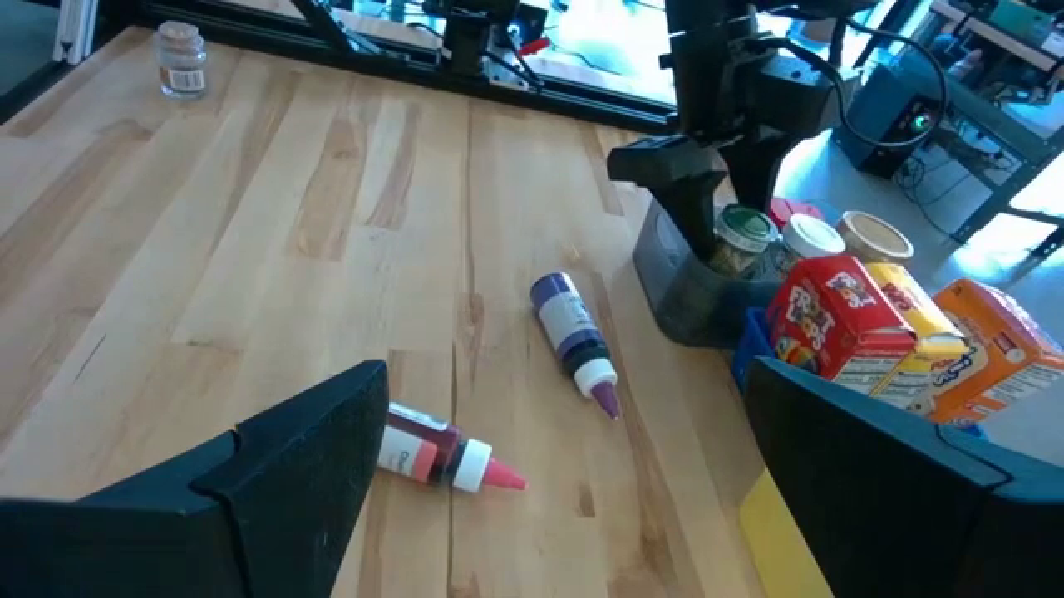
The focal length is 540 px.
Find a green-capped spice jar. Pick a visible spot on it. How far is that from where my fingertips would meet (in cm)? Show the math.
Where the fingertips would meet: pixel (580, 390), depth ≈ 10.9 cm
Green-capped spice jar: pixel (748, 231), depth ≈ 39.2 cm
Ahead = object depth − fingertip depth = 39.2 − 10.9 = 28.3 cm
Right of the fingertips ≈ 15.0 cm
Down from the fingertips ≈ -6.7 cm
Total distance = √(ahead² + right² + down²) = √(28.3² + 15.0² + (-6.7)²) = 32.7 cm
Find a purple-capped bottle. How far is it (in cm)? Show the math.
Pixel: (574, 334)
Edge pixels: (560, 358), (600, 335)
Size in pixels = √((600 − 560)² + (358 − 335)²) = 46 px
True size ≈ 3.3 cm
Depth = focal length × true size ÷ size in pixels = 540 × 3.3 ÷ 46 = 38.7 cm
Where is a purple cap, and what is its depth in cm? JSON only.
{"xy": [604, 392], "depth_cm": 36.4}
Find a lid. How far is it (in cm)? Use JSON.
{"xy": [870, 226], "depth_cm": 43.0}
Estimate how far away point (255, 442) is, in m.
0.070
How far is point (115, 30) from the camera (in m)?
0.555
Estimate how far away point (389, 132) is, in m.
0.560
